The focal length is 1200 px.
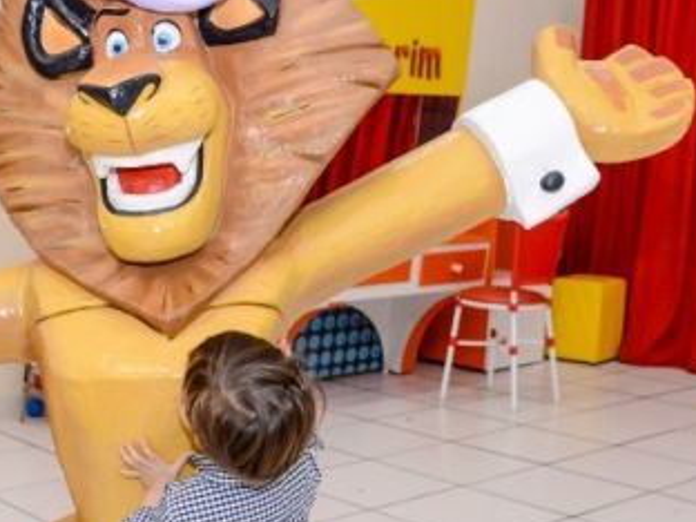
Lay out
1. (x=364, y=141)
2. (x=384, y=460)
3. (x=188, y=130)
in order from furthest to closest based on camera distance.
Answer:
1. (x=364, y=141)
2. (x=384, y=460)
3. (x=188, y=130)

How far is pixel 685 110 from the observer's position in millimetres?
1869

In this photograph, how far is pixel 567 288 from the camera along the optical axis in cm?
574

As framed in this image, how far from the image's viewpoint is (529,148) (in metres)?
1.83

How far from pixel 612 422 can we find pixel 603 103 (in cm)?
291

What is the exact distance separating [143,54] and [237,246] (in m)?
0.30

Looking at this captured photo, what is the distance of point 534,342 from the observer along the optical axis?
5.42 m

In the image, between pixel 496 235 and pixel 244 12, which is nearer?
pixel 244 12

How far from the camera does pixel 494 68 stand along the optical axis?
6108 mm

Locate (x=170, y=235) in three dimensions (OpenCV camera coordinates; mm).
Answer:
(-249, -36, 1674)

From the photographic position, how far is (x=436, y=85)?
4994mm

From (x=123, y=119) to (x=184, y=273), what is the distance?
244 millimetres

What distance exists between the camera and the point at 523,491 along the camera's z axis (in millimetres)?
3647

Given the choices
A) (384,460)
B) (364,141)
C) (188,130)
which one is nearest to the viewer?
(188,130)

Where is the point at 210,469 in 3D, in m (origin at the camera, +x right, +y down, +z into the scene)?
(-0.18, 0.27, 1.54)

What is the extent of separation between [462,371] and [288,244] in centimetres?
375

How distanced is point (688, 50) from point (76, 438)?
4485 millimetres

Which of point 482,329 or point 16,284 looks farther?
point 482,329

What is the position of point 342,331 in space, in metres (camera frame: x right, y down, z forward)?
(-0.03, 0.31, 5.26)

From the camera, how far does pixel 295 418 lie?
4.90ft

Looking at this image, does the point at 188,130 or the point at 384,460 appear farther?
the point at 384,460

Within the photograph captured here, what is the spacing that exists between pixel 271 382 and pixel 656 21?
4.69 metres

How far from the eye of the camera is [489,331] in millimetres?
5079
